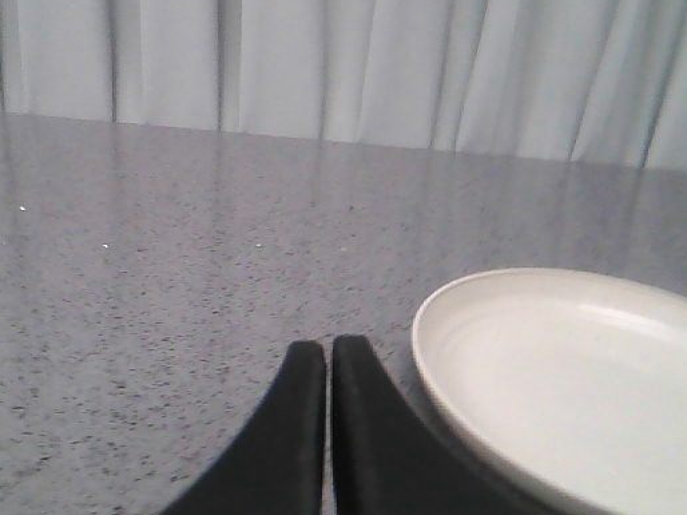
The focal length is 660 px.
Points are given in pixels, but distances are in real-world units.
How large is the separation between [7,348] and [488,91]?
56.0 centimetres

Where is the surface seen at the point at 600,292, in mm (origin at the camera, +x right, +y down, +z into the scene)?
(153, 20, 402)

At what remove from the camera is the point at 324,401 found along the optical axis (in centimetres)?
9.5

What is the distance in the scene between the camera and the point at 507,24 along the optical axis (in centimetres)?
69.2

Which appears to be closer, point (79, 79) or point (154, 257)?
point (154, 257)

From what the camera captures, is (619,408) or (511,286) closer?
(619,408)

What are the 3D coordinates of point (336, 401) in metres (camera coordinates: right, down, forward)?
(-0.001, 0.021, 0.100)

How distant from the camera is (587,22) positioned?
2.328 ft

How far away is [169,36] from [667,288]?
0.549 m

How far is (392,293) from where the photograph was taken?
1.391 feet

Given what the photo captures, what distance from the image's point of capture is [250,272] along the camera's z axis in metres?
0.435

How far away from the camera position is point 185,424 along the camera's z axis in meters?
0.295

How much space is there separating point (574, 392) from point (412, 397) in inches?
3.11

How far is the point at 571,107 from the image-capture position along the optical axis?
74.6 cm

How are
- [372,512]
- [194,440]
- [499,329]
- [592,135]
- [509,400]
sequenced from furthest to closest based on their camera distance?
[592,135] > [499,329] > [509,400] > [194,440] > [372,512]

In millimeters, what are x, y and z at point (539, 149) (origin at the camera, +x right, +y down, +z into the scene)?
(225, -125, 766)

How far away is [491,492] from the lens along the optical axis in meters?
0.074

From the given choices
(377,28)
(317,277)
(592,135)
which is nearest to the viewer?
(317,277)

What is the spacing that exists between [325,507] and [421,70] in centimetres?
67.4

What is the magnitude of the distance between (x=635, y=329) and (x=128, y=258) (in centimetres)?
31.5

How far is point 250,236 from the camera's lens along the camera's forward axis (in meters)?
0.490

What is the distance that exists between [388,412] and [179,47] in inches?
27.62
